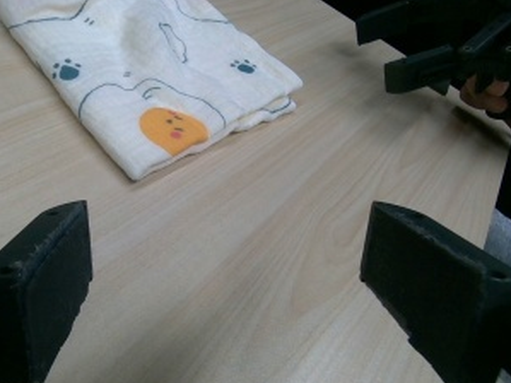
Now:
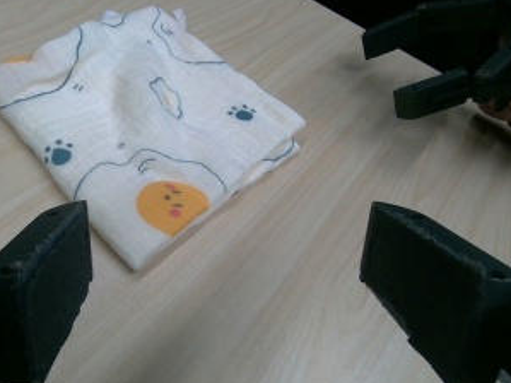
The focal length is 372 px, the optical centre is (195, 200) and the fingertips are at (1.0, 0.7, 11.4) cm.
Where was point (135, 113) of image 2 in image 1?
[144, 47]
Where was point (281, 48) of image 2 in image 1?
[282, 27]
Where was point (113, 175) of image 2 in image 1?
[119, 95]
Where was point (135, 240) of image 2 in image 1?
[136, 150]
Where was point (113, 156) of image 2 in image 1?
[120, 81]
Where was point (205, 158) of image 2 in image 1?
[208, 95]
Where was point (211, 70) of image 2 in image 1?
[216, 28]
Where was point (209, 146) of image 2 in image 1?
[211, 86]
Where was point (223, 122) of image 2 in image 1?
[225, 71]
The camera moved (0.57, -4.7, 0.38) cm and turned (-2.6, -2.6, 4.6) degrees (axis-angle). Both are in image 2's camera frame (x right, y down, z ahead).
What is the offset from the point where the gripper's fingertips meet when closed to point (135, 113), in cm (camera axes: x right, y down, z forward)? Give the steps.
Same point in image 1: (144, 47)
Lens distortion: small
Corrected for the turn = (144, 47) rotated by (2.6, 2.6, -4.6) degrees = (147, 32)
Shift in y = 32 - 113 = -81 px
Pixels from centre = 32 - 200 = -168 px
Depth = (focal length * move down - pixels from centre * move ahead) / shift = (372 * (-4.7) - (-168) * 0.38) / (-81) = (-1748.4 - (-63.84)) / (-81) = -1684.56 / (-81) = 20.8 cm
Right of the camera = (x - centre x) * depth / focal length = (135 - 195) * 20.8 / 372 = -3.4 cm
Down from the camera = (y - centre y) * depth / focal length = (113 - 200) * 20.8 / 372 = -4.9 cm
Offset = (right, down, depth) - fingertips = (-3.4, -4.9, 20.8) - (1.0, 0.7, 11.4) = (-4.4, -5.6, 9.4) cm
Between the fingers? no
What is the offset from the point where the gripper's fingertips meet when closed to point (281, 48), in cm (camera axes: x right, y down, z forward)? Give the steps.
Same point in image 1: (282, 27)
Lens distortion: small
Corrected for the turn = (282, 27) rotated by (2.6, 2.6, -4.6) degrees = (287, -3)
Shift in y = -3 - 48 = -51 px
Pixels from centre = -3 - 200 = -203 px
Depth = (focal length * move down - pixels from centre * move ahead) / shift = (372 * (-4.7) - (-203) * 0.38) / (-51) = (-1748.4 - (-77.14)) / (-51) = -1671.26 / (-51) = 32.8 cm
Right of the camera = (x - centre x) * depth / focal length = (281 - 195) * 32.8 / 372 = 7.6 cm
Down from the camera = (y - centre y) * depth / focal length = (48 - 200) * 32.8 / 372 = -13.4 cm
Offset = (right, down, depth) - fingertips = (7.6, -13.4, 32.8) - (1.0, 0.7, 11.4) = (6.6, -14.1, 21.4) cm
Between the fingers? no
